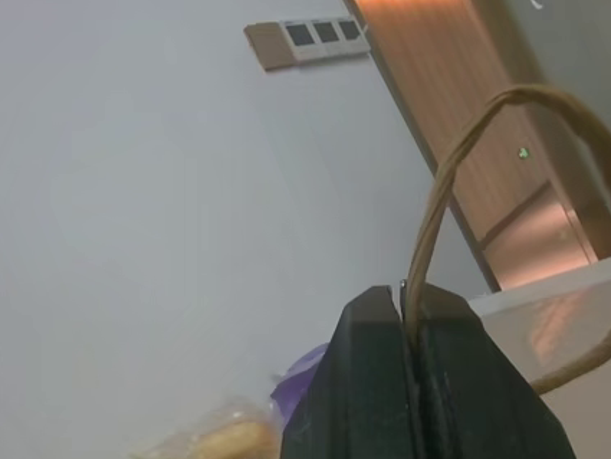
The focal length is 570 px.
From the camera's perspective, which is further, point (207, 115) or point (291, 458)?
point (207, 115)

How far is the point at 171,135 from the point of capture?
2.841 ft

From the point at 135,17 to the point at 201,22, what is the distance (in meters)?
0.106

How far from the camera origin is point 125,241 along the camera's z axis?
79.7 cm

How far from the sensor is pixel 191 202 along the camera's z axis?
2.805ft

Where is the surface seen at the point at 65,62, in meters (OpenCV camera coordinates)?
(-0.335, -0.233, 0.835)

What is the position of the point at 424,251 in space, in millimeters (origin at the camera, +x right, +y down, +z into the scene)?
(18, 3, 86)

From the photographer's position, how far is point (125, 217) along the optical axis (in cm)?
80.6

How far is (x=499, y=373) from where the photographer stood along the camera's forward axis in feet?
0.218

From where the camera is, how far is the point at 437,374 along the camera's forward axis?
66 millimetres

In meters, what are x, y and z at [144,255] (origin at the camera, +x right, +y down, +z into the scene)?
(-0.221, 0.037, 0.800)

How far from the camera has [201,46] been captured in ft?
3.059

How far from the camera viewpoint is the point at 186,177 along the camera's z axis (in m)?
0.859

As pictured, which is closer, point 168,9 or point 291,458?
point 291,458

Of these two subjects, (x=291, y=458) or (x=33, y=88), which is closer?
(x=291, y=458)

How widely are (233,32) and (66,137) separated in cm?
33.4

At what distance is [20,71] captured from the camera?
0.823 metres

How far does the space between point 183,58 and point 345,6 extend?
43.2cm

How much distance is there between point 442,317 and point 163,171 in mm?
806

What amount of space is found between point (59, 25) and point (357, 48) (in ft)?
1.775

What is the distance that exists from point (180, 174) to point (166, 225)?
0.082 m
